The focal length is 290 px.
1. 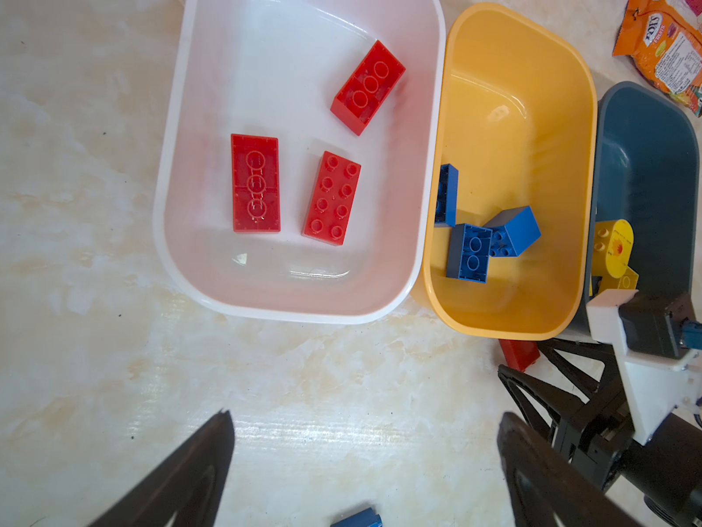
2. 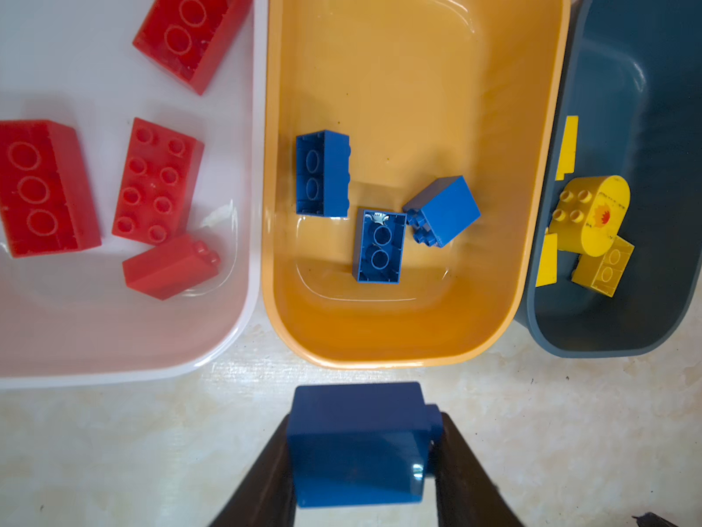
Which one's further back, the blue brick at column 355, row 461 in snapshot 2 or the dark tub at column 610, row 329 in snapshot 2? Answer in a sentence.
Of the blue brick at column 355, row 461 in snapshot 2 and the dark tub at column 610, row 329 in snapshot 2, the more remote from the camera is the dark tub.
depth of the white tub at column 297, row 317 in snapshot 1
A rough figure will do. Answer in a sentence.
Looking through the camera, the white tub at column 297, row 317 in snapshot 1 is about 18 cm away.
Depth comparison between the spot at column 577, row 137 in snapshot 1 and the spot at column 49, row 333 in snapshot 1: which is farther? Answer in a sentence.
Looking at the spot at column 577, row 137 in snapshot 1 and the spot at column 49, row 333 in snapshot 1, the one further back is the spot at column 577, row 137 in snapshot 1.
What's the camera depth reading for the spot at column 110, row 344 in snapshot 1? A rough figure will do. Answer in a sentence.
The spot at column 110, row 344 in snapshot 1 lies at roughly 21 cm from the camera.
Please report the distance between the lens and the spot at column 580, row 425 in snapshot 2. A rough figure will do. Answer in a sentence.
Relative to the camera, the spot at column 580, row 425 in snapshot 2 sits at a depth of 32 cm.
